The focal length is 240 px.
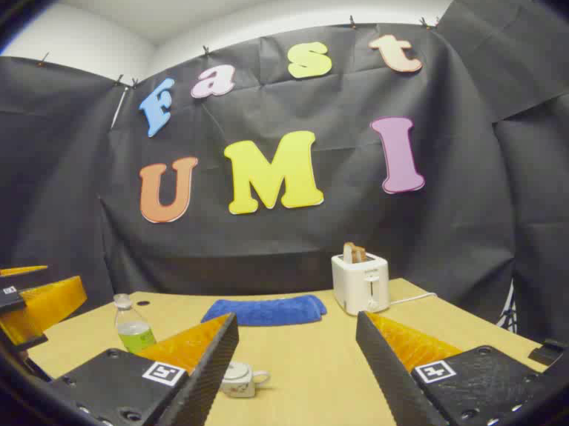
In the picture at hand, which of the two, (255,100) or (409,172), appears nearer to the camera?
(409,172)

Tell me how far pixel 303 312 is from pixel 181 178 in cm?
72.5

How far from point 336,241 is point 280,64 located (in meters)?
0.849

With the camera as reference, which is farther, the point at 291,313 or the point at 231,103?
the point at 231,103

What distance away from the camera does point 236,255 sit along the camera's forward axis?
2.757ft

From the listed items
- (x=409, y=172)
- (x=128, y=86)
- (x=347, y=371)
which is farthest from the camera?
(x=128, y=86)

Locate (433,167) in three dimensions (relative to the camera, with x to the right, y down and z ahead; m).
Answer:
(0.488, -0.178, 0.689)

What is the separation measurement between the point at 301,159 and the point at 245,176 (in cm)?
20.8

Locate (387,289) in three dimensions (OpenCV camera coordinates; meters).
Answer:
(0.262, 0.216, 0.553)

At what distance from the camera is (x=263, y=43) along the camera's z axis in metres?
0.887

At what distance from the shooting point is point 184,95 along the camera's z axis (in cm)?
96.5

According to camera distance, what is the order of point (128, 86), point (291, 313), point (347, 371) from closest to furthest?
1. point (347, 371)
2. point (291, 313)
3. point (128, 86)

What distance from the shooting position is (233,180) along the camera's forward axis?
2.848 ft

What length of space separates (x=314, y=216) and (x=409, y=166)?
1.201 feet

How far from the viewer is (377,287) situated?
543 mm

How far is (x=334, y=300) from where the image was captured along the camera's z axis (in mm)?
699

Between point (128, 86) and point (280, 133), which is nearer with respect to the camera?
point (280, 133)

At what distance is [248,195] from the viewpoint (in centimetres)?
85.2

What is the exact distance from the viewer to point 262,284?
2.720 feet

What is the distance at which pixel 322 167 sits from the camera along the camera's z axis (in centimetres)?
79.1

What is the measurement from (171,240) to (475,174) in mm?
1161

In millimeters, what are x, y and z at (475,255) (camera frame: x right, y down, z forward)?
(655, 155, 641)

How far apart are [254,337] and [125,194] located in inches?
36.11
